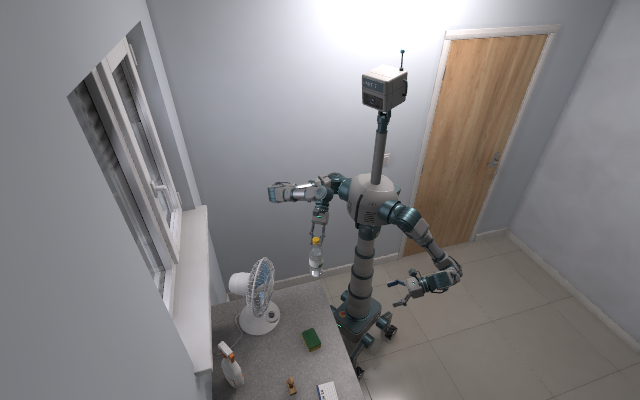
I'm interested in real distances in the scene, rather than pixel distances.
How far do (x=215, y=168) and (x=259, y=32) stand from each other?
853mm

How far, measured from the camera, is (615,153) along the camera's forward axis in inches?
93.14

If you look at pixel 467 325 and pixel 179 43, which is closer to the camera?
pixel 179 43

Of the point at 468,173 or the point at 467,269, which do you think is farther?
the point at 467,269

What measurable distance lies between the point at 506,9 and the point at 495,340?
2.370 meters

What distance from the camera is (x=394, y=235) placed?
9.777ft

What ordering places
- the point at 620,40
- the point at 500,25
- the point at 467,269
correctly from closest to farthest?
the point at 500,25
the point at 620,40
the point at 467,269

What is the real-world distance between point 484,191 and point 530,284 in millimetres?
954

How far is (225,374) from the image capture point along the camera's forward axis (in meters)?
1.362

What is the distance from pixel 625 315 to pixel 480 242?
1.217 metres

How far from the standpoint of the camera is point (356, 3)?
1744 millimetres

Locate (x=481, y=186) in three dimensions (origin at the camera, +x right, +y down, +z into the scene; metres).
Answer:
(1.482, -0.124, 2.942)

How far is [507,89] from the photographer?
2.385 metres

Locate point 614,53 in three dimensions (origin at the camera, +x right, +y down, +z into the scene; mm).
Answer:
(2081, -1035, 2265)

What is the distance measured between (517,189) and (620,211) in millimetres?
815

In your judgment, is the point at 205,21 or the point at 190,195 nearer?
the point at 205,21

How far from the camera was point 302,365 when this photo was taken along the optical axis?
146.7 cm

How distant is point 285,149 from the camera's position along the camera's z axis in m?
2.131

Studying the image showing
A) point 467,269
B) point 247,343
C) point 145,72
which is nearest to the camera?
point 145,72

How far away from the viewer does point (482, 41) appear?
6.883ft

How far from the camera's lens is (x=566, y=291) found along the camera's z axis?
2.901m

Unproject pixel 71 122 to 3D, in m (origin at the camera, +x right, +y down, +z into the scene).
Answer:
(-0.441, -0.138, 0.569)

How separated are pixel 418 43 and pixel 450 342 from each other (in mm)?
2189
